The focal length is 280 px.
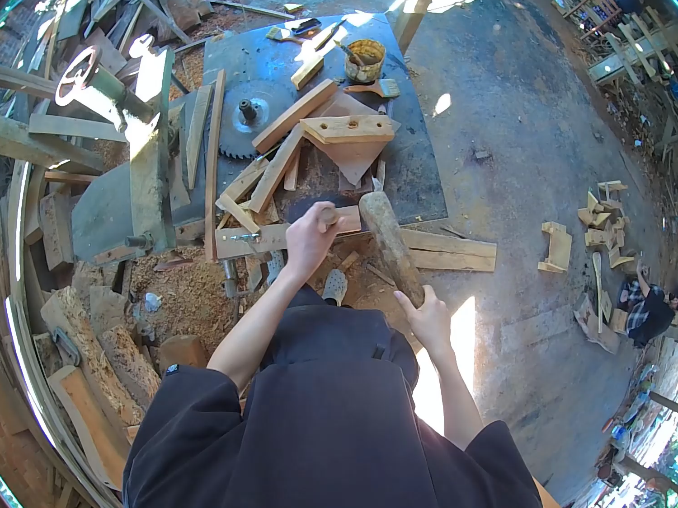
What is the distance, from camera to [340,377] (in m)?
0.376

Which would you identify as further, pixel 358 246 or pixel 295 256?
pixel 358 246

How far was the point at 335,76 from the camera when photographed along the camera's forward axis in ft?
2.523

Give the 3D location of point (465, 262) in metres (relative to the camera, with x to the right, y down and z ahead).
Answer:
(0.725, 0.046, 1.488)

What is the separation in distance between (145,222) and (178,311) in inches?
45.60

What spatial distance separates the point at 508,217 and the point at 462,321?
2.345 feet

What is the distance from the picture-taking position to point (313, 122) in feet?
2.186

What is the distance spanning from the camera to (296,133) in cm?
71.5

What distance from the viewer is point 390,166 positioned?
2.537 feet

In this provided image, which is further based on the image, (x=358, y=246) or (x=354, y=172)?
(x=358, y=246)

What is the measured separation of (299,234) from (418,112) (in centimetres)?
58.3

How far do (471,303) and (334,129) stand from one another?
1.327m

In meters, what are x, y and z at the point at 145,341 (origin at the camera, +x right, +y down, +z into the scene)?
(-1.287, 0.560, 1.448)

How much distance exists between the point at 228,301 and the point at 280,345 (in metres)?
1.147

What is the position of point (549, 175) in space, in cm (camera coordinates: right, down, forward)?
(151.5, -58.8, 152.8)

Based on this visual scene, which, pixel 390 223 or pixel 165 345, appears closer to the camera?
pixel 390 223

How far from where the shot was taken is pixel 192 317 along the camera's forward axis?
146.3 centimetres

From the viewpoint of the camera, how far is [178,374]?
347 millimetres

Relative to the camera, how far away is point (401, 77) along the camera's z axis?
0.768 m

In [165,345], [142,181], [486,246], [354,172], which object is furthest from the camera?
[486,246]

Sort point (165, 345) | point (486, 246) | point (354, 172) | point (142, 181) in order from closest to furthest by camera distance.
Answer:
point (142, 181)
point (354, 172)
point (165, 345)
point (486, 246)

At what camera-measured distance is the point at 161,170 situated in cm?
53.8

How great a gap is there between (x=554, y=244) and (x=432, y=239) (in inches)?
33.72
